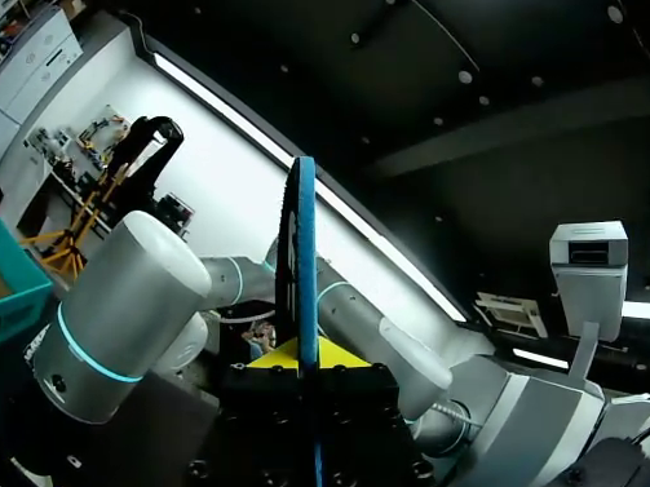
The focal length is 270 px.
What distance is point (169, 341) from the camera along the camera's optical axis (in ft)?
0.561

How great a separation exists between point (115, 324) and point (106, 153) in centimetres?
336.7

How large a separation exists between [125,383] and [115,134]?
11.292 ft

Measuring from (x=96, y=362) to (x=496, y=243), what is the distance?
373.7 centimetres

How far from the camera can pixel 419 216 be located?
3612 millimetres

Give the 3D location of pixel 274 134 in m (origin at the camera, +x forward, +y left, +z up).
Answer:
(2.783, 0.544, 1.184)

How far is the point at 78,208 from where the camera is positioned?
1880 millimetres

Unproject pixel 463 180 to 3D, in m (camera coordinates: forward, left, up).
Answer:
(2.636, -1.504, 0.669)

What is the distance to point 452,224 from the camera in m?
3.369

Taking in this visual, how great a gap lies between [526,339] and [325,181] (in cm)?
366.8

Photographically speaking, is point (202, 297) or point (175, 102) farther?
point (175, 102)

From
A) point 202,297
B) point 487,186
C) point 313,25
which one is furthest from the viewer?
point 487,186

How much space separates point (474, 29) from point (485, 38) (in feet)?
0.313

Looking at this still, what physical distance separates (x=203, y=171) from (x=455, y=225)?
3.238 metres

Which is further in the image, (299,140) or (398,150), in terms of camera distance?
(299,140)

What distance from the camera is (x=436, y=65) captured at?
1.714m

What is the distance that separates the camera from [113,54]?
1895 millimetres

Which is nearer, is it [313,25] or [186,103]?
[313,25]

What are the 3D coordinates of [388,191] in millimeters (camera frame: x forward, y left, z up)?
(3420, -821, 661)

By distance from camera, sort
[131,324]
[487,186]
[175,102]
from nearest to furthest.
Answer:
[131,324] → [487,186] → [175,102]

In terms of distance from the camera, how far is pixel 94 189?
1.877 metres

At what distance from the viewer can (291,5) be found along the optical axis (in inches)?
72.68

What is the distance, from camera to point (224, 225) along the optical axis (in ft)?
9.620
